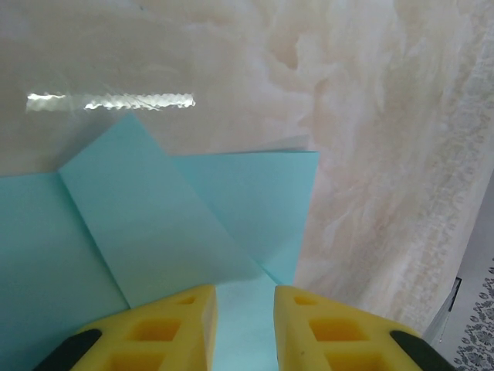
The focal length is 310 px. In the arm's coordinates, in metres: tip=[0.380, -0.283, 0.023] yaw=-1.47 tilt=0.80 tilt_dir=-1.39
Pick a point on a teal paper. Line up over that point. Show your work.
Teal paper: at (57, 287)
Going straight down, the gripper lands at: (233, 290)
Error right in the picture ≈ -0.045 m
Error up in the picture ≈ 0.026 m
Picture right, in the arm's axes = (cos(yaw), sin(yaw)) = (cos(-1.47), sin(-1.47)) = (0.101, -0.995)
Picture up, in the arm's axes = (-sin(yaw), cos(yaw)) = (0.995, 0.101)
Move = error right · picture right + error up · picture up = -0.045 · (0.101, -0.995) + 0.026 · (0.995, 0.101) = (0.021, 0.047) m
Target = tip + move = (0.380, -0.283) + (0.021, 0.047) = (0.401, -0.236) m
Distance to move = √(0.021² + 0.047²) = 0.051 m
Lined up before the move (within 0.02 m)? 0.051 ≥ 0.02, so no
